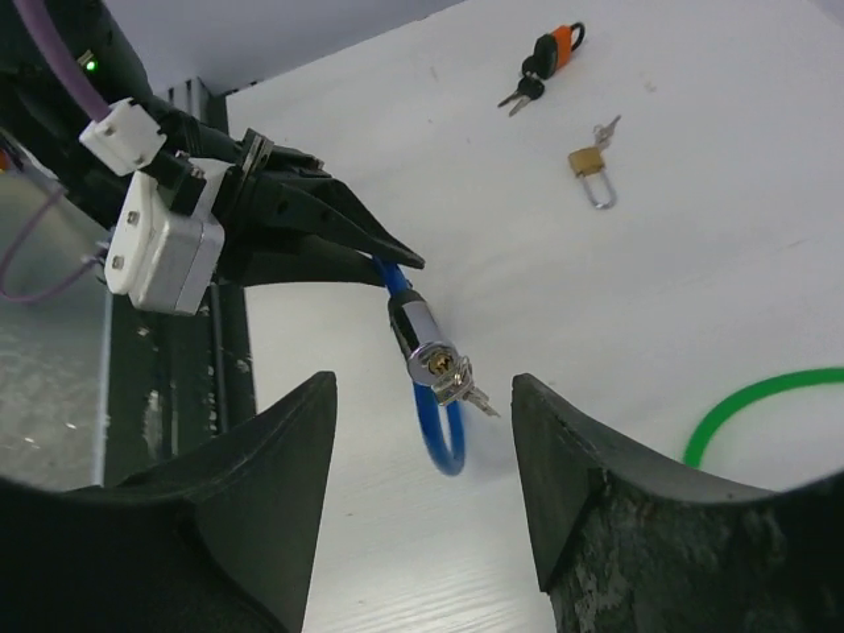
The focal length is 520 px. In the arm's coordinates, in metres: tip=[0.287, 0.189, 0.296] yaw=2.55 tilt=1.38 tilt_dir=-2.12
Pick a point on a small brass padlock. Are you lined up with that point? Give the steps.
Small brass padlock: pixel (587, 164)
Spot straight below the gripper: (510, 523)
Gap right in the image ≈ 0.103 m
Gap up in the image ≈ 0.338 m
Image right, in the arm's axes = (cos(yaw), sin(yaw)) = (cos(2.55), sin(2.55)) = (-0.830, 0.558)
Image up, in the arm's axes = (-sin(yaw), cos(yaw)) = (-0.558, -0.830)
Move = gap right × image right + gap up × image up = 0.103 × (-0.830, 0.558) + 0.338 × (-0.558, -0.830) = (-0.274, -0.223) m
Target = tip + move = (0.287, 0.189) + (-0.274, -0.223) = (0.013, -0.034) m
Distance to move = √((-0.274)² + (-0.223)²) = 0.353 m
Lined up (within 0.02 m)? 0.353 ≥ 0.02, so no
